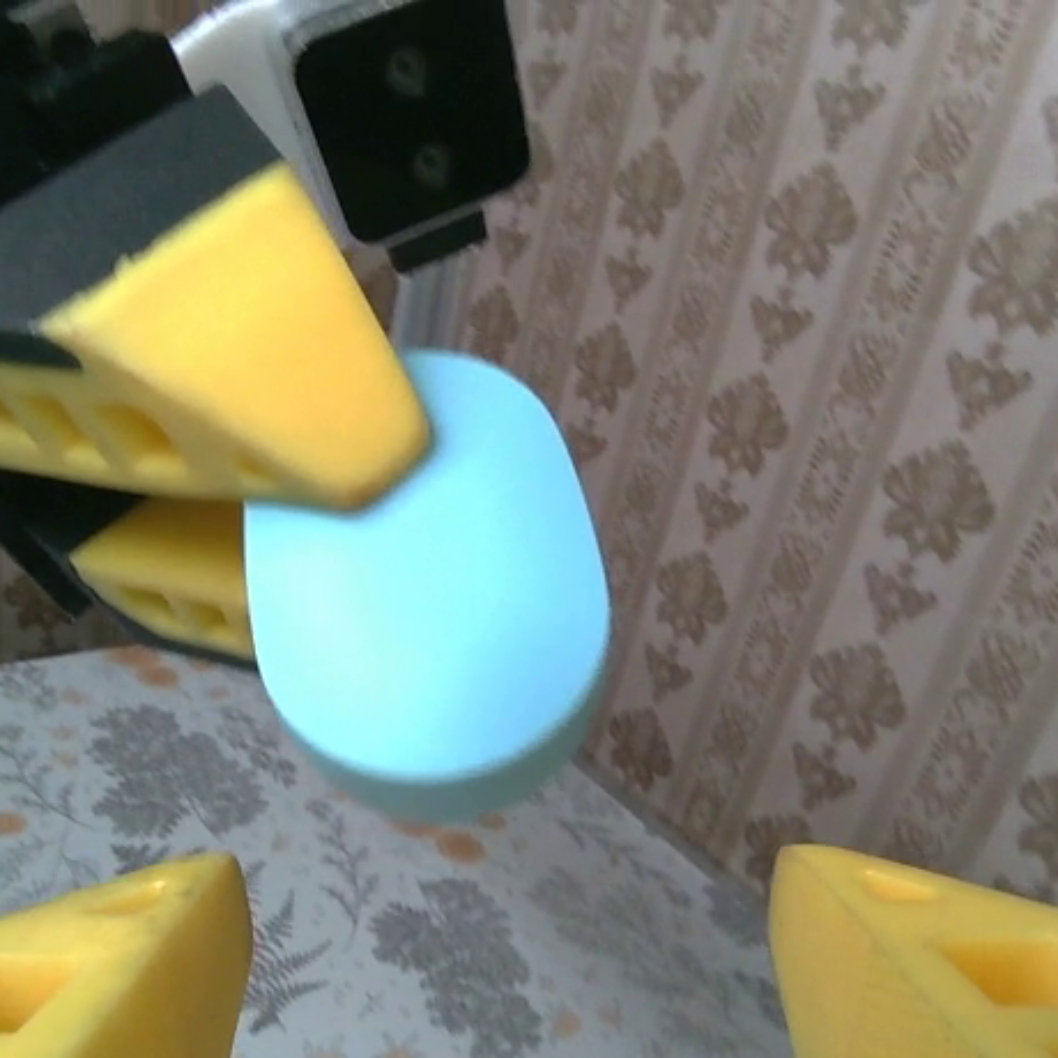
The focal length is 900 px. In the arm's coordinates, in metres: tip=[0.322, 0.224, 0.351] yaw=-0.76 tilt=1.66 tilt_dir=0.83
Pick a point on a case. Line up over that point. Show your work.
Case: pixel (428, 608)
Spot straight below the gripper: (512, 893)
Error right in the image ≈ -0.015 m
Error up in the image ≈ 0.011 m
Image right, in the arm's axes = (cos(yaw), sin(yaw)) = (cos(-0.76), sin(-0.76)) = (0.725, -0.689)
Image up, in the arm's axes = (-sin(yaw), cos(yaw)) = (0.689, 0.725)
Move = error right × image right + error up × image up = -0.015 × (0.725, -0.689) + 0.011 × (0.689, 0.725) = (-0.003, 0.018) m
Target = tip + move = (0.322, 0.224) + (-0.003, 0.018) = (0.319, 0.242) m
Length of the move = √((-0.003)² + 0.018²) = 0.018 m
Already lined up (within 0.02 m)? 0.018 < 0.02, so yes
